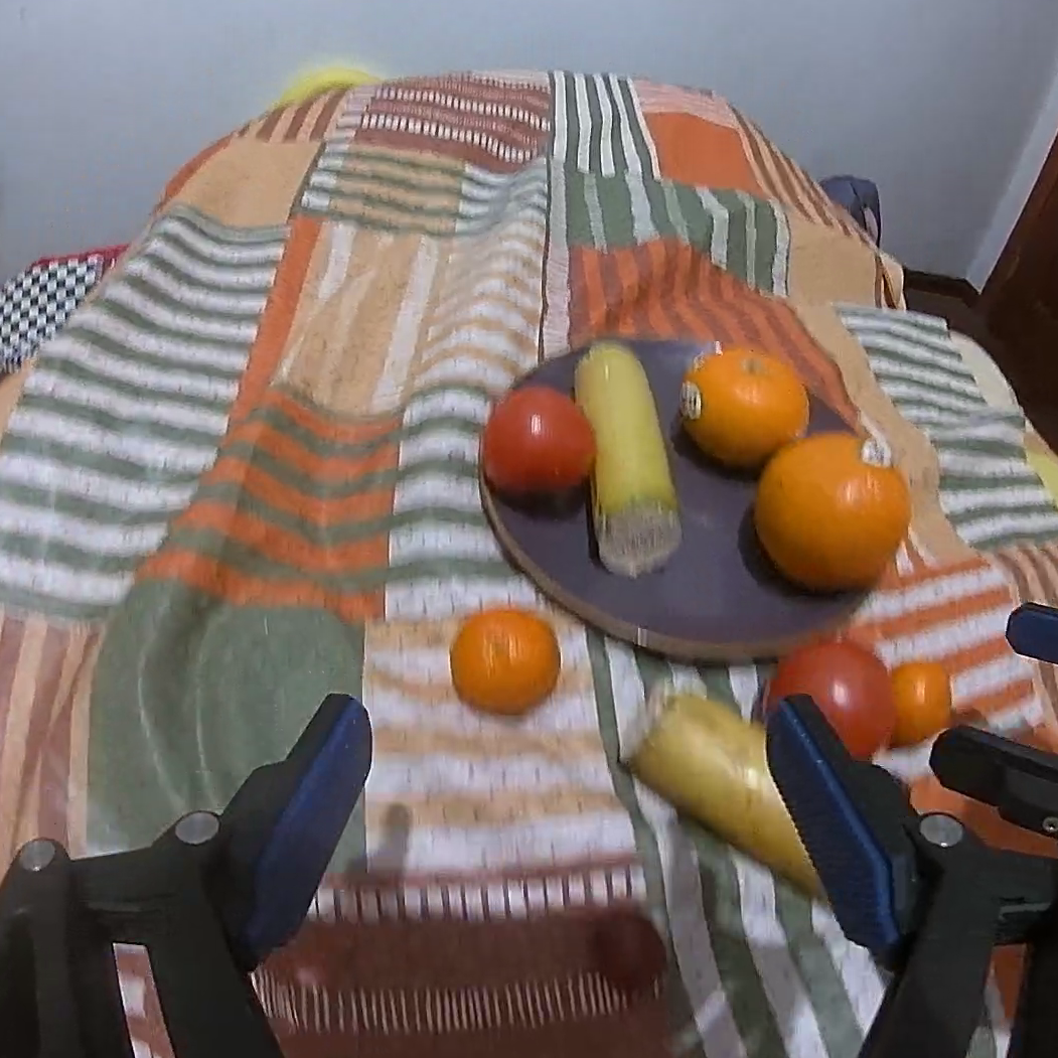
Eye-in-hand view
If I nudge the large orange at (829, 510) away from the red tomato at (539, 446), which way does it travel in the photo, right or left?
Right.
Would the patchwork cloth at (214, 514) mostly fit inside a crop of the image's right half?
No.
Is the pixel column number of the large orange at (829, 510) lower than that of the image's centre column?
No.
